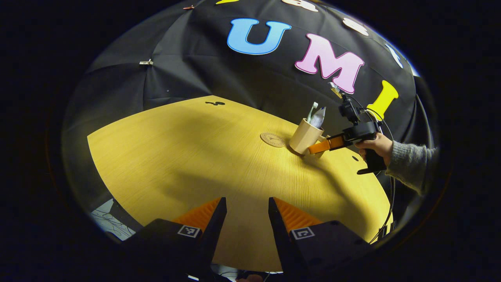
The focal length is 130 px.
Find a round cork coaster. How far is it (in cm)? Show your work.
Location: (273, 140)
Edge pixels: (260, 135), (285, 144)
Apparent size = sqrt((285 - 260)^2 + (144 - 135)^2) = 27 px
Actual size: about 9.5 cm
Distance = focal length * actual size / apparent size = 130 * 9.5 / 27 = 45.7 cm
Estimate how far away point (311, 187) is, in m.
0.264
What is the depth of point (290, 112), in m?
0.663
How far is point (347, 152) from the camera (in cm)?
60.1
